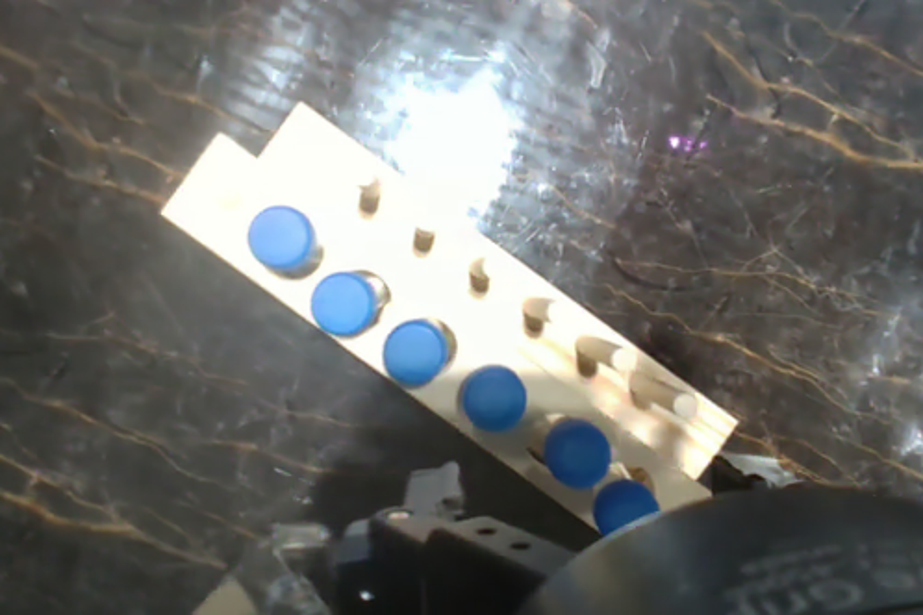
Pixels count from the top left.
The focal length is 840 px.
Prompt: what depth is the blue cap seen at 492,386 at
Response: ~10.5 in.

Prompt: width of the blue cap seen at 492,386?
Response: ~0.8 in.

